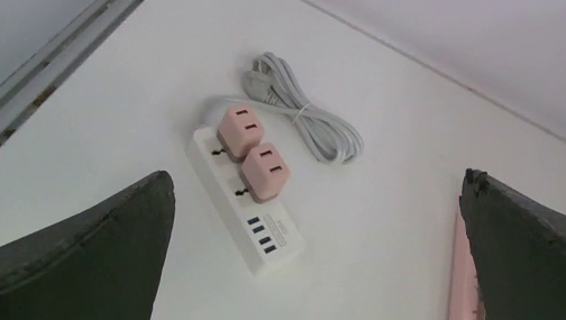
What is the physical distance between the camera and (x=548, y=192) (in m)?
0.696

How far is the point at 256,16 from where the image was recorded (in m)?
0.677

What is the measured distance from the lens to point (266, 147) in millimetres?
456

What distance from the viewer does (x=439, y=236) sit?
1.878 ft

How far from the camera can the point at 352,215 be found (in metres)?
0.545

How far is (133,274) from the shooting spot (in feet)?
0.398

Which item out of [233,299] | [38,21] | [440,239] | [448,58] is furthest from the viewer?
[448,58]

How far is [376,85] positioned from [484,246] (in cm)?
58.4

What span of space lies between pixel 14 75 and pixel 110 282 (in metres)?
0.497

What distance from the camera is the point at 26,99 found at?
19.65 inches

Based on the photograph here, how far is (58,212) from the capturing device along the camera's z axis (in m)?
0.437

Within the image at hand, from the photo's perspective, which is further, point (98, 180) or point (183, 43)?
point (183, 43)

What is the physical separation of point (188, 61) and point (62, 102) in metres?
0.151

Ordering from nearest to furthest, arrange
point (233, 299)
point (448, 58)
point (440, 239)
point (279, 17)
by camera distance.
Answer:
point (233, 299) → point (440, 239) → point (279, 17) → point (448, 58)

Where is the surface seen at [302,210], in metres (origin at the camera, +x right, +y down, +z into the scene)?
(0.022, 0.054, 0.526)

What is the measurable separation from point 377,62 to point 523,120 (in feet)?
0.918

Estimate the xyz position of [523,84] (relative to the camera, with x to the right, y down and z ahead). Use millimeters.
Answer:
(398, -124, 758)

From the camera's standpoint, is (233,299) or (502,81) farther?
(502,81)

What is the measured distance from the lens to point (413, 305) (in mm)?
508

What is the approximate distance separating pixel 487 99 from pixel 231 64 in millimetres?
440

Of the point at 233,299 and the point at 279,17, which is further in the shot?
the point at 279,17

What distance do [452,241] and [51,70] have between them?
493 millimetres

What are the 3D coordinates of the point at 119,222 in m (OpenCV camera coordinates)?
(-0.036, 0.014, 0.113)
